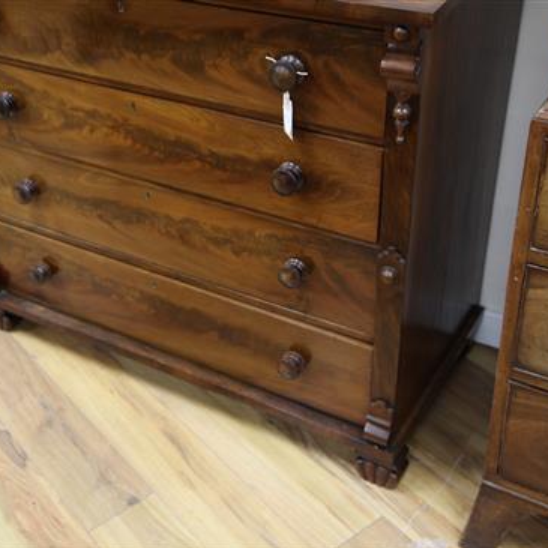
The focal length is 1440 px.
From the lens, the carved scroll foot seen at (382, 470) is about 11 feet away.
